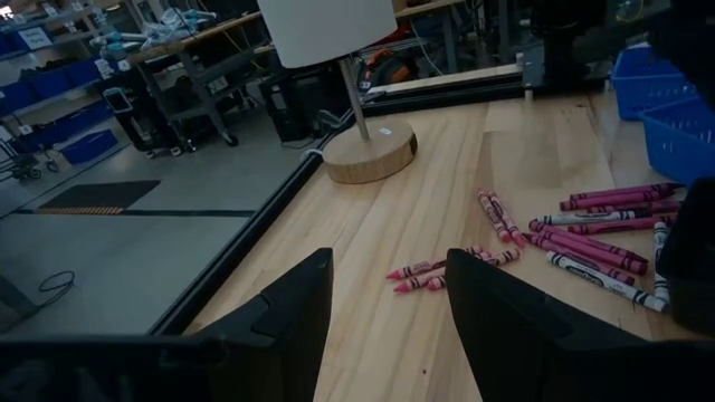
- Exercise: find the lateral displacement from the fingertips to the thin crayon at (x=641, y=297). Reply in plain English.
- The lateral shift required before the jaws line up with the thin crayon at (x=641, y=297) is 18 centimeters to the right.
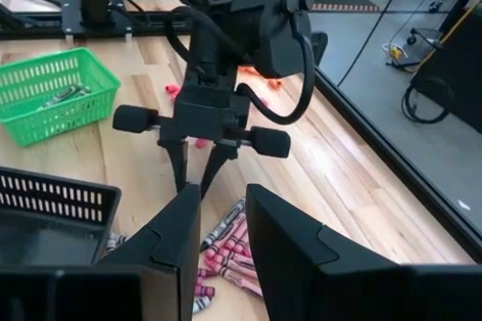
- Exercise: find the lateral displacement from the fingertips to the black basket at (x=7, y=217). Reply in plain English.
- The lateral shift required before the jaws line up with the black basket is 20 centimeters to the left.
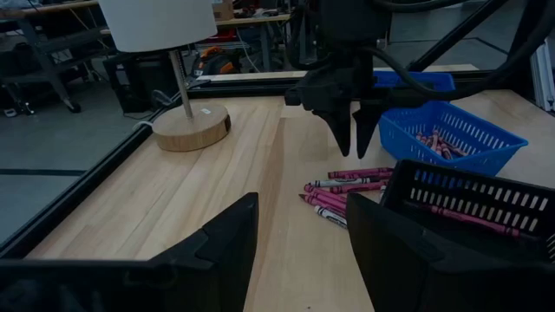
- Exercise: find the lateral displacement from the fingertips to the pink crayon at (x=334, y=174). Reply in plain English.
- The lateral shift required before the jaws line up with the pink crayon at (x=334, y=174) is 6 centimeters to the right.
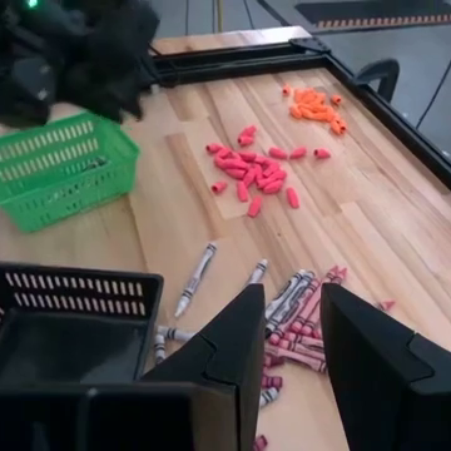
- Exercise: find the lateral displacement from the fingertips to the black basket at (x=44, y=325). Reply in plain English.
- The lateral shift required before the jaws line up with the black basket is 20 centimeters to the left.
